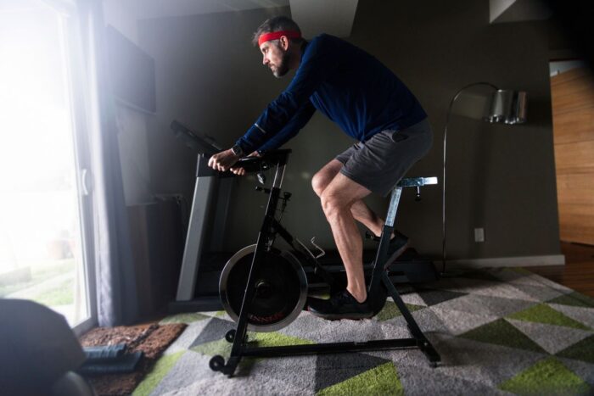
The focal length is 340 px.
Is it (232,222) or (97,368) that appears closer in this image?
(97,368)

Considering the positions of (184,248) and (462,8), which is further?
(462,8)

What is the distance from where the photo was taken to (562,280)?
2260mm

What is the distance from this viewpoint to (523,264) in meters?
2.81

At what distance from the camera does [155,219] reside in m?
2.16

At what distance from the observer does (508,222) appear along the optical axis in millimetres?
2822

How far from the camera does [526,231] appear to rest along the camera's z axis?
111 inches

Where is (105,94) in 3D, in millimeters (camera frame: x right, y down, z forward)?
(-505, -273, 909)

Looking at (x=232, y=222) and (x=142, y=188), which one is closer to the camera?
(x=142, y=188)

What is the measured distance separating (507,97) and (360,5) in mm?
1317

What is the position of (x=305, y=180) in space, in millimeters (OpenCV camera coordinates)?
(72, -145, 2801)

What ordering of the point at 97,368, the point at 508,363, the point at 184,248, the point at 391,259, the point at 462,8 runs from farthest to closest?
the point at 462,8
the point at 184,248
the point at 391,259
the point at 508,363
the point at 97,368

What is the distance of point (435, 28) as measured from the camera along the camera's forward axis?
2748 millimetres

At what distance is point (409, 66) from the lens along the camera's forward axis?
2.78 m

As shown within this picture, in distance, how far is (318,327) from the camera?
1.69 m

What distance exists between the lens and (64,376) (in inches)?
15.0

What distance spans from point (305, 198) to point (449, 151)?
123 cm

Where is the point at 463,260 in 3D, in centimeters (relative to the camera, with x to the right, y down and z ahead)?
(137, 52, 283)

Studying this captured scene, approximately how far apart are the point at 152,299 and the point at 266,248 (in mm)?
818

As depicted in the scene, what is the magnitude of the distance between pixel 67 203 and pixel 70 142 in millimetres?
178

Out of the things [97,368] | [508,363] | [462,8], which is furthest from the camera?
[462,8]

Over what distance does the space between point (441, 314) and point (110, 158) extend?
5.69 ft

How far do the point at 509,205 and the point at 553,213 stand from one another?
13.3 inches
